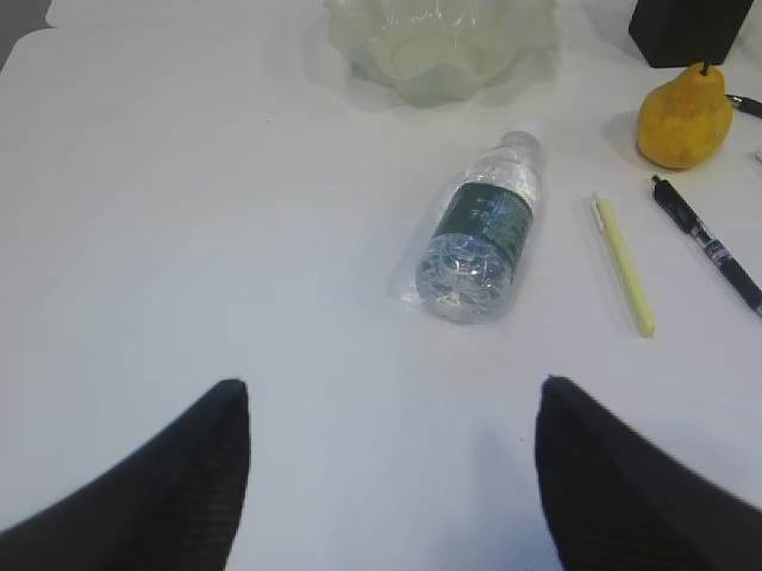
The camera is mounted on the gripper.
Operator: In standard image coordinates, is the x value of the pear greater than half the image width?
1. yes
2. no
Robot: 1. yes
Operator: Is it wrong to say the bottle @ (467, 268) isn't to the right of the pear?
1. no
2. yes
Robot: 1. no
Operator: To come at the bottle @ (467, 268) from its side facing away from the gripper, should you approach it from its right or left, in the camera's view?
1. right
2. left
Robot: 1. right
